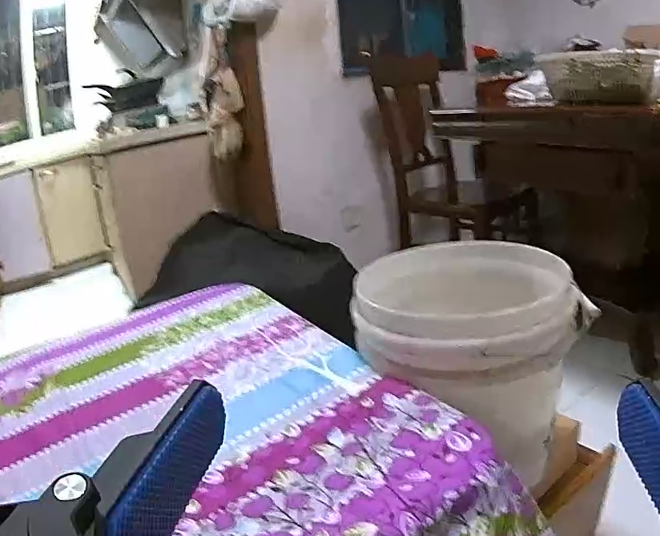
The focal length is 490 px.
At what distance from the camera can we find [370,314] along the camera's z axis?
53.2cm

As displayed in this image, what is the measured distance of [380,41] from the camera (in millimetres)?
2021

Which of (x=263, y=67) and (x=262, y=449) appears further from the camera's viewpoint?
(x=263, y=67)

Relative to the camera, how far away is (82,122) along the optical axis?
11.227 ft

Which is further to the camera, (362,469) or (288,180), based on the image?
(288,180)

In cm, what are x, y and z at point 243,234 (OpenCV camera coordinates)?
(-31.6, -11.9, 178.1)

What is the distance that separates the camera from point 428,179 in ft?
7.150

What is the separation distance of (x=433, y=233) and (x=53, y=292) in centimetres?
233.3

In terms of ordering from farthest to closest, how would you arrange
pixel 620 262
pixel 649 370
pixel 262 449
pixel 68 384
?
pixel 620 262 → pixel 649 370 → pixel 68 384 → pixel 262 449

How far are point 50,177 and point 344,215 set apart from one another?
224.0 cm

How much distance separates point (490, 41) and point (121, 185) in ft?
6.267

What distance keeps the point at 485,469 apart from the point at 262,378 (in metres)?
0.268

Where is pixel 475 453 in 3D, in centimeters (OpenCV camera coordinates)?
(11.6, 15.7, 37.7)

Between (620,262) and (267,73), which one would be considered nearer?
(620,262)

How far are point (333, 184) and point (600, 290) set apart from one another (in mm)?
1124

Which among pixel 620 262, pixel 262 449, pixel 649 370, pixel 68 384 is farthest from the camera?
pixel 620 262

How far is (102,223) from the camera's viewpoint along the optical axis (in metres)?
3.183

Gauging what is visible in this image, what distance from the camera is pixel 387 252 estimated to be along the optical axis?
2.205 meters

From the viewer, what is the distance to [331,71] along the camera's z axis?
1.864 meters

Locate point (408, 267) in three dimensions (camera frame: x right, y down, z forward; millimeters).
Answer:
(110, -1, 682)

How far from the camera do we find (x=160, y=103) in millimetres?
2391

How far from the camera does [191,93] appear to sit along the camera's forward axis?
2.357m

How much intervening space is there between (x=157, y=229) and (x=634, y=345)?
177.4cm
